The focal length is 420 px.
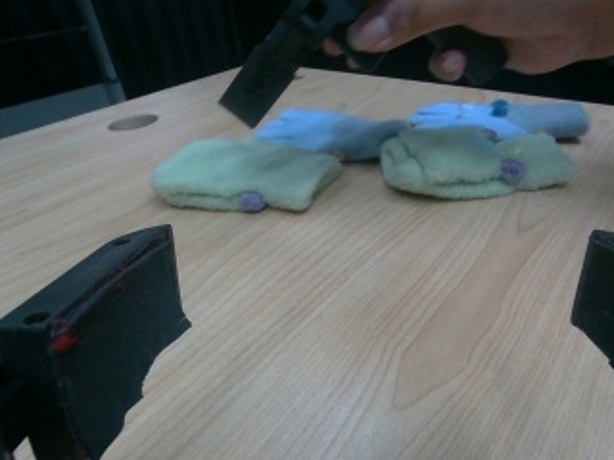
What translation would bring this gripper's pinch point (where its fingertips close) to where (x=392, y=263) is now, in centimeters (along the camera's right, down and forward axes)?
(2.4, 1.0, 9.2)

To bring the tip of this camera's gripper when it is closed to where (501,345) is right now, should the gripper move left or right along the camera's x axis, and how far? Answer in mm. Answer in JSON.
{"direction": "right", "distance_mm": 57}

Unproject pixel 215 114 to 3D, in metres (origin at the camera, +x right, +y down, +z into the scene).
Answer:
(-0.093, -0.119, 0.434)

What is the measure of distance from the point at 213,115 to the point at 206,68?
1.674 meters

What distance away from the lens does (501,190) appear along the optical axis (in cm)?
24.5

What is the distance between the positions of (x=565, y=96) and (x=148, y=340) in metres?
0.497

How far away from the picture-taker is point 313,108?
420mm

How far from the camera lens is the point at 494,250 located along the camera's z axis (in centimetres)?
20.3

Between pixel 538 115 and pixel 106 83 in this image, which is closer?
pixel 538 115

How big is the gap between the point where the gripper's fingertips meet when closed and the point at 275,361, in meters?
0.074

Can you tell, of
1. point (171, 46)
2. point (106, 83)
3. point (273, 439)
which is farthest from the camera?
point (171, 46)

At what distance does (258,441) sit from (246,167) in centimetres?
17.5

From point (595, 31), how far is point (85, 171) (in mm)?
354

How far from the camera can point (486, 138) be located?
265 millimetres

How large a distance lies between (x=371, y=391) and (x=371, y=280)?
0.197 ft

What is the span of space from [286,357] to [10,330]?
0.375ft

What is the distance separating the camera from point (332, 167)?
276mm

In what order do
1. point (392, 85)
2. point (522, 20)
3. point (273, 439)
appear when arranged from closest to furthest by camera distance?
point (273, 439) < point (522, 20) < point (392, 85)

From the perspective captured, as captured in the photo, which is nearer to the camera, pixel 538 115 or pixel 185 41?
pixel 538 115

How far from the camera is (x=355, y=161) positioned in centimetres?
30.4

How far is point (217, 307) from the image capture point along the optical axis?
19.1cm

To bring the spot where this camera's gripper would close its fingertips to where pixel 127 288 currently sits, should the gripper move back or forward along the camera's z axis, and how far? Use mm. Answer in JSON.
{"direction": "back", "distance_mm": 35}

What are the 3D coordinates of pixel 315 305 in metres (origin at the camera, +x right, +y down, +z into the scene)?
(0.004, 0.034, 0.185)

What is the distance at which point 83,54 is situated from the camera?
5.175 feet

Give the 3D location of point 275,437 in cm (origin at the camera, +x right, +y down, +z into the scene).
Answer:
(-1.0, 6.8, 13.5)

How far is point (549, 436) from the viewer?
124 mm
